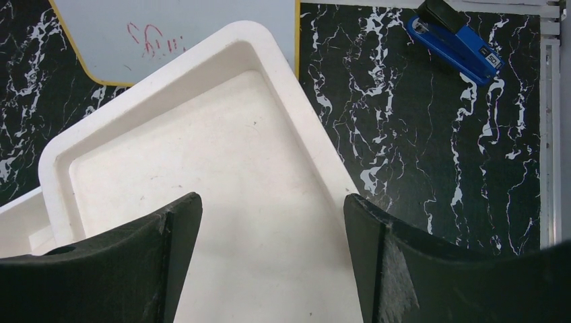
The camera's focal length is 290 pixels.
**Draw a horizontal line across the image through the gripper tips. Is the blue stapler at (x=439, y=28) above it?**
Yes.

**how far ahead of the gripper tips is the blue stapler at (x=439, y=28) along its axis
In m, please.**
0.34 metres.

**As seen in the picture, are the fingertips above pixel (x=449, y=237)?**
Yes.

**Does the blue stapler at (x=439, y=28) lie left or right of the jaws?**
Going by the photo, right.

